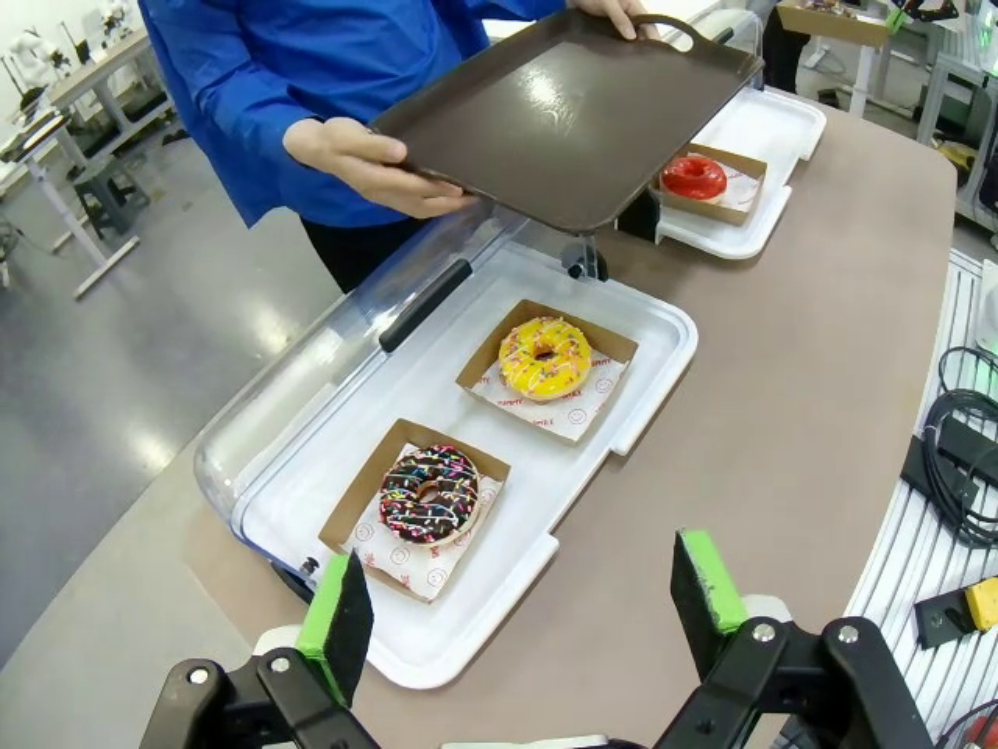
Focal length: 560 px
1. Would the red donut seen at (x=694, y=178) mostly fit inside a crop of the image's left half? Return JSON.
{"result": "no"}
2. Two claims: the red donut seen at (x=694, y=178) is to the left of the chocolate donut seen at (x=428, y=500), or the red donut seen at (x=694, y=178) is to the right of the chocolate donut seen at (x=428, y=500), from the camera's view. Which direction appears in the true claim: right or left? Return JSON.
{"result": "right"}
3. Reading the picture as a north-up map, is the yellow donut seen at (x=546, y=354) further south than the chocolate donut seen at (x=428, y=500)? Return JSON.
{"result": "no"}
